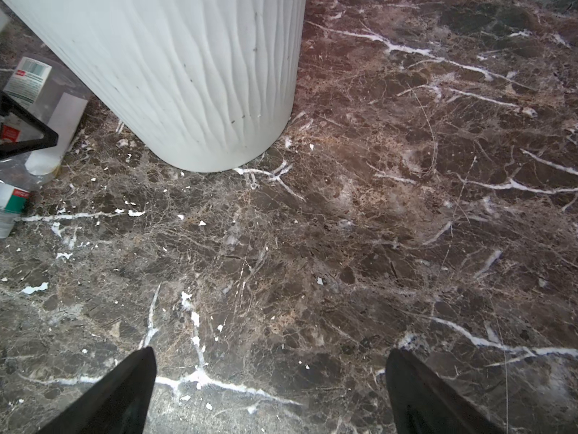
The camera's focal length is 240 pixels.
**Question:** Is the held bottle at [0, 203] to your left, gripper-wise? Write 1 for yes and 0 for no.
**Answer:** 1

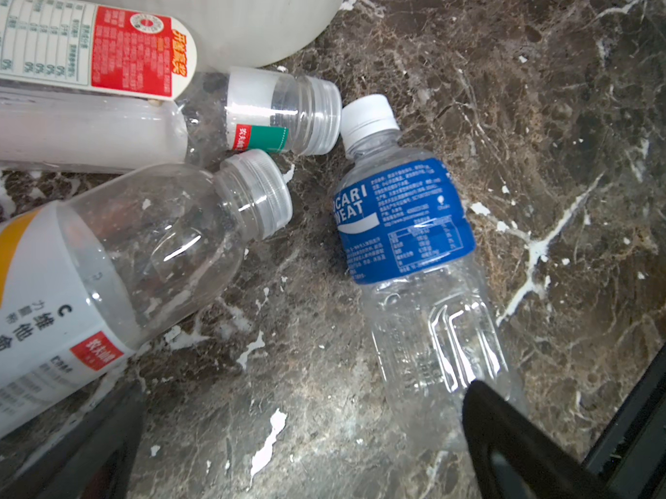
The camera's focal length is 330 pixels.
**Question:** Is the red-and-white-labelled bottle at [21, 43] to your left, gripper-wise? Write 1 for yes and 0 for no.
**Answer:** 1

